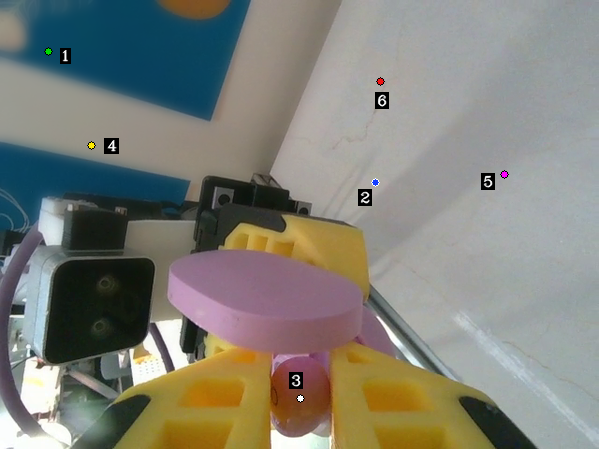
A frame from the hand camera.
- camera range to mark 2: 0.499m.
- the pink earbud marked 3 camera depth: 0.082m.
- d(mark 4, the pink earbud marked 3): 0.654m.
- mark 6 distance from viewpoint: 0.516m.
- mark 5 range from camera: 0.361m.
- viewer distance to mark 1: 0.521m.
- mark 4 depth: 0.609m.
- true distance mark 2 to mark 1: 0.501m.
